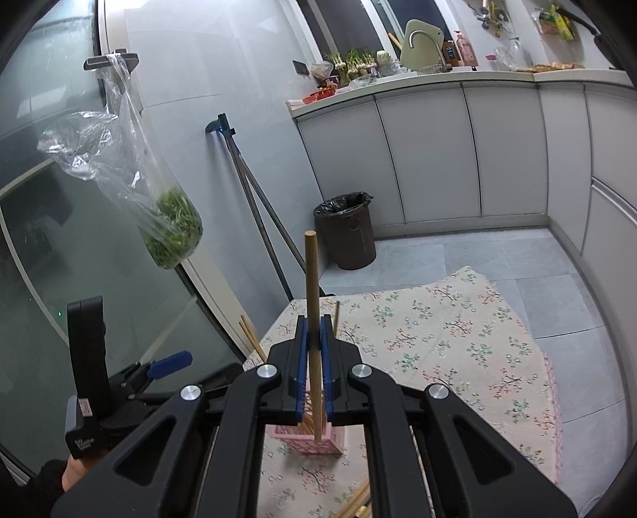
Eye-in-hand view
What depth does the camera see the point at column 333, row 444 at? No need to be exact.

Somewhere near 0.25 m.

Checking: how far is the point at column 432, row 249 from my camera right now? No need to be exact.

1.09 m or so.

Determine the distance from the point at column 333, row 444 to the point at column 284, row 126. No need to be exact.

That's roughly 1.13 m.

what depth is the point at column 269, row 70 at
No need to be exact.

About 0.89 m from the camera.

